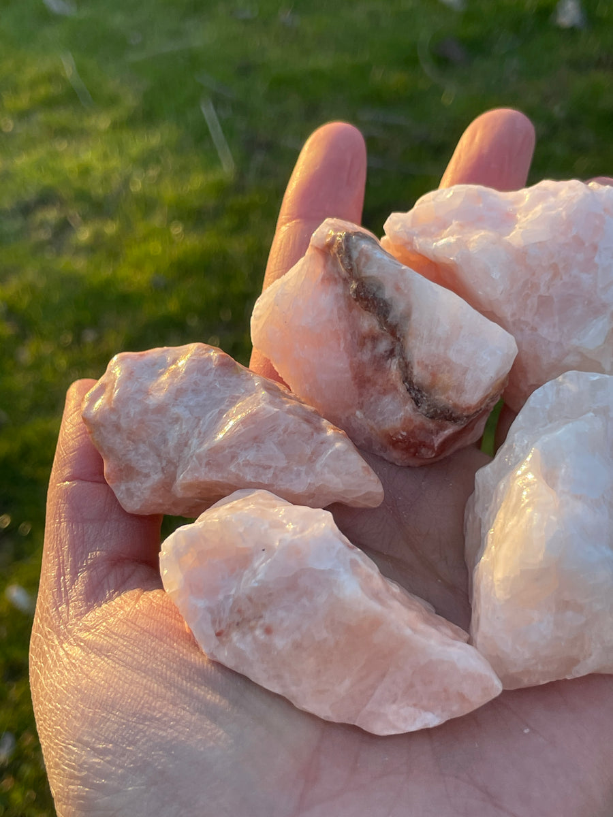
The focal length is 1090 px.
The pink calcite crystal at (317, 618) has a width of 2.7 cm.
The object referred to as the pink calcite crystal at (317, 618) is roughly 5.7 cm long.
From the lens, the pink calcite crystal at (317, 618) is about 17.9 cm away.
